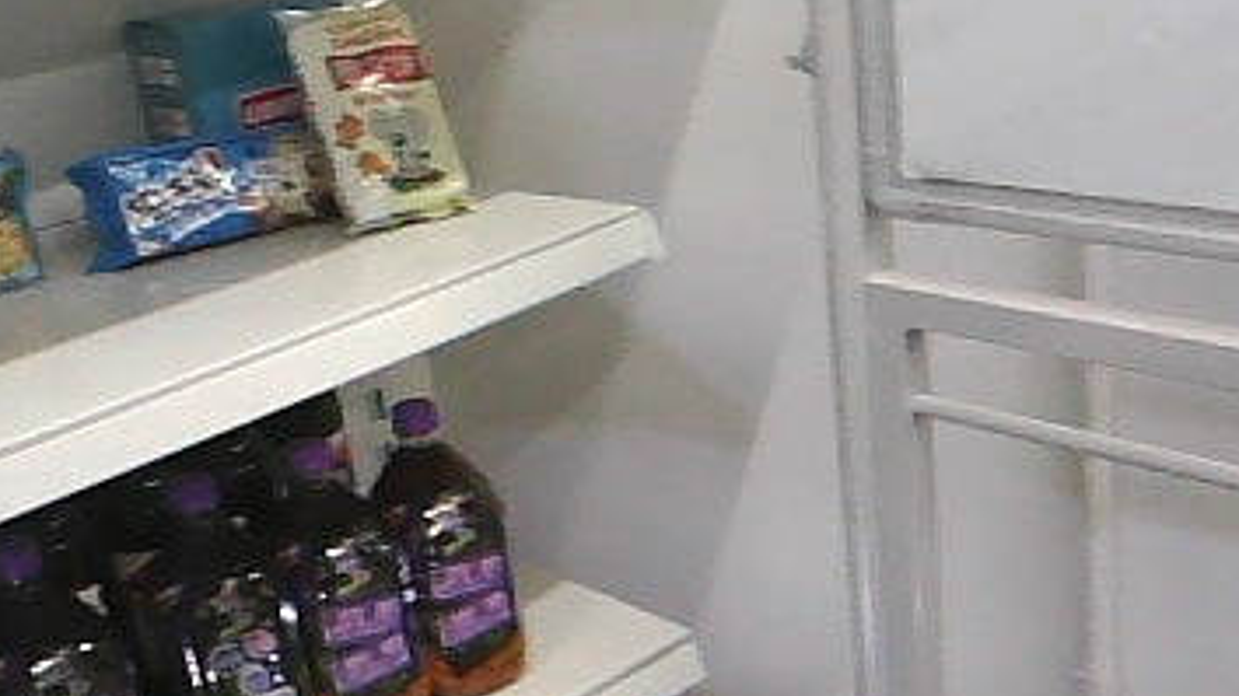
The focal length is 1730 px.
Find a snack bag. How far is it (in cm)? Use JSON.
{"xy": [365, 71], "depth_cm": 114.8}
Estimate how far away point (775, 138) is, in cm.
117.1
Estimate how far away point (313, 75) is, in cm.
114.6
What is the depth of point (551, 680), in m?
1.185
